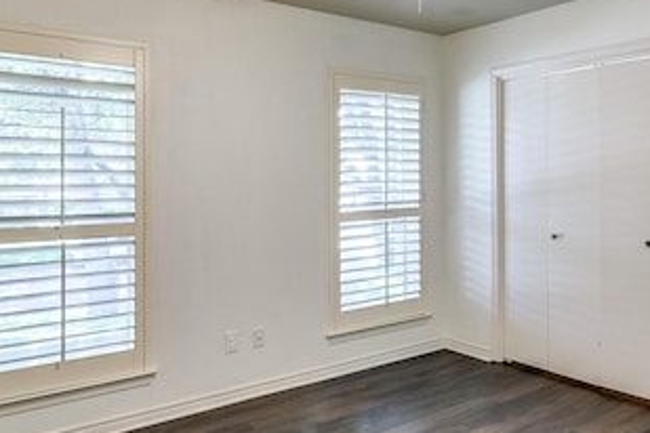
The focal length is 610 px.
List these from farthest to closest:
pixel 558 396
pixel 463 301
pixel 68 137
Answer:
pixel 463 301 > pixel 558 396 > pixel 68 137

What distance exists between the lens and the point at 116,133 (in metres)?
3.14

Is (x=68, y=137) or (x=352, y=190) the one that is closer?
(x=68, y=137)

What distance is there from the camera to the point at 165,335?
3.39m

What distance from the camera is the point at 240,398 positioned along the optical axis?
3677mm

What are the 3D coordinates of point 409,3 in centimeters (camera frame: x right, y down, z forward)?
(52, -132, 362)

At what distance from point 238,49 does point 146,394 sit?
199cm

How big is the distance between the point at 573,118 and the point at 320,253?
1.82m

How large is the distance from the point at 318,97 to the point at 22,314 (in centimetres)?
205

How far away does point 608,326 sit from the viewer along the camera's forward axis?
11.8ft

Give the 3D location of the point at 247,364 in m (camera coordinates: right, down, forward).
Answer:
(-0.45, 0.87, 3.71)

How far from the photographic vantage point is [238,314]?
3.65m

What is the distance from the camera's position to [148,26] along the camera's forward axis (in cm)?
326

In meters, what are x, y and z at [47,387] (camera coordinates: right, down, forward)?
(-1.32, 0.81, 3.06)

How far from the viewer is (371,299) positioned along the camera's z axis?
13.8 ft

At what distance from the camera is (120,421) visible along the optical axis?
3291mm

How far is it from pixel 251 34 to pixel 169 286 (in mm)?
1540

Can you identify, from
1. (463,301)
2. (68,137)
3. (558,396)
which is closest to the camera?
(68,137)

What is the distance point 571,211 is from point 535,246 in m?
0.38

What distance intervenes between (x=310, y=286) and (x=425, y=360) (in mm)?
1102

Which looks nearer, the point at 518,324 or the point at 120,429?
the point at 120,429

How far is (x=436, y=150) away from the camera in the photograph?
4.51m

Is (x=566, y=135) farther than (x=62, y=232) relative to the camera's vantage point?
Yes
